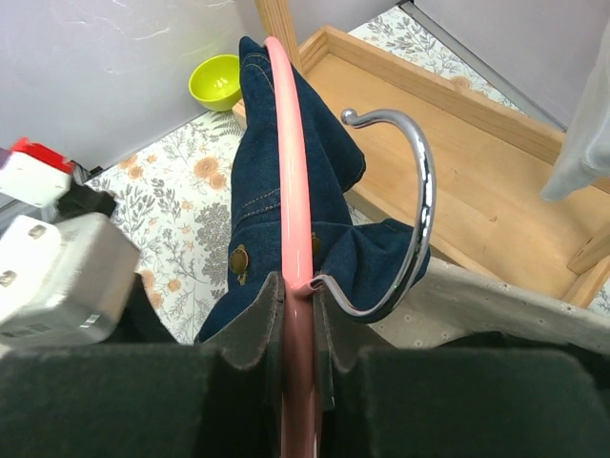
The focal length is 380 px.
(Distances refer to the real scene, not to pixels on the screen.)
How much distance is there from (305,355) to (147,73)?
0.69 meters

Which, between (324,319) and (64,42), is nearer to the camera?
(324,319)

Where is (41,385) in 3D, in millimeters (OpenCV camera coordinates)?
(-23, 13, 32)

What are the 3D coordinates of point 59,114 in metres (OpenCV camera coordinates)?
(-0.425, -0.204, 0.640)

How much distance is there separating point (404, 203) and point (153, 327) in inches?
16.60

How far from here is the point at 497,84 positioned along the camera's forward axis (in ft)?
2.05

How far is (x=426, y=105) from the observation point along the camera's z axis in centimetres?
61.2

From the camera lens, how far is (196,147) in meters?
0.68

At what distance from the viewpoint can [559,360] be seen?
34 millimetres

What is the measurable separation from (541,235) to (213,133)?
1.813ft

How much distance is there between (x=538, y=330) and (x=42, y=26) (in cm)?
73.3

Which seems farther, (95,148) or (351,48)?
(95,148)

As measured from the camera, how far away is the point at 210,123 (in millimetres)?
700

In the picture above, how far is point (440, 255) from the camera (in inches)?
18.46

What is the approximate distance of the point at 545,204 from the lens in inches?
19.92

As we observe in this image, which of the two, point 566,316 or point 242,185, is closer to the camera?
point 242,185

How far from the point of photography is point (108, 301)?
0.419 ft
